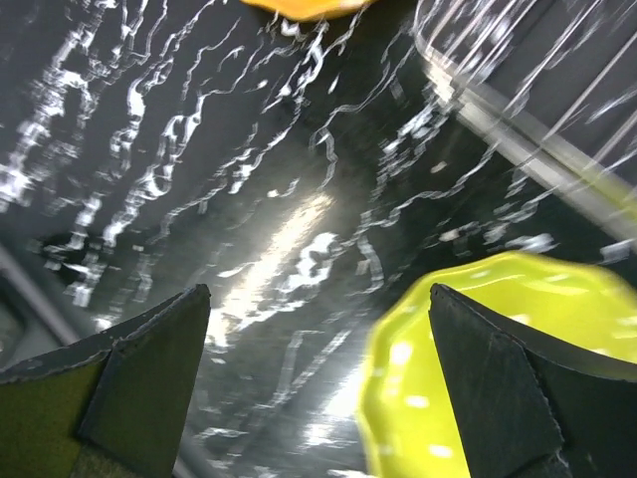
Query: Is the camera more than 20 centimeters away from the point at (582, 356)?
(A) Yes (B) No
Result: (B) No
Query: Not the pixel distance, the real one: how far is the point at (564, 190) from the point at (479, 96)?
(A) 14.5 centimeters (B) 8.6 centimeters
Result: (B) 8.6 centimeters
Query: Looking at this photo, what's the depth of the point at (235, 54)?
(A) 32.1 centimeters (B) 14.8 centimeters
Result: (A) 32.1 centimeters
